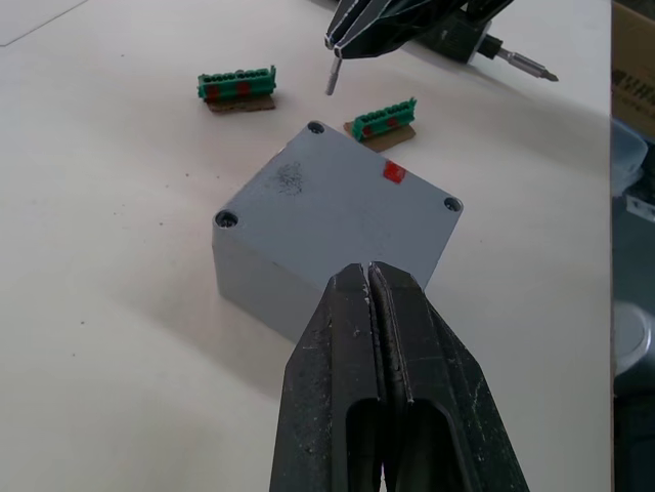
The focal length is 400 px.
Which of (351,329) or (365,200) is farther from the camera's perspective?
(365,200)

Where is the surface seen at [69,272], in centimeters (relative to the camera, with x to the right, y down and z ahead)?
(-11.3, 1.2, 17.3)

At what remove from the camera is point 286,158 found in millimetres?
160

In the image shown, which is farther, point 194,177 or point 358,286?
point 194,177

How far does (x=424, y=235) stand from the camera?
0.15 meters

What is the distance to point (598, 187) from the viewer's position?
285 mm

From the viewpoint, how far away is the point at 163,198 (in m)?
0.20

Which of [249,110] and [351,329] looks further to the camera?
[249,110]

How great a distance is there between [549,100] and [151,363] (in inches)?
13.71

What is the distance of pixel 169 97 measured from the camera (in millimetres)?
243

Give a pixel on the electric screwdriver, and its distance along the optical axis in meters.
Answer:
(521,64), 0.323 meters

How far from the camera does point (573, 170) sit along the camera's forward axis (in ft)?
0.95

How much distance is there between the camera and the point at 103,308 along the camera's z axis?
6.61 inches

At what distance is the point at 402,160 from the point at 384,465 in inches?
8.49

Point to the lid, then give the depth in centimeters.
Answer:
(344, 205), 15.3 centimeters

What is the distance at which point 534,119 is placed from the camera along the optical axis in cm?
31.2

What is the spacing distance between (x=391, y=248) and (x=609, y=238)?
0.20 meters

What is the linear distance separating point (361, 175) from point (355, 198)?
0.042 ft

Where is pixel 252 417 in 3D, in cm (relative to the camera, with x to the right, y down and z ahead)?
(-3.0, 6.8, 15.8)
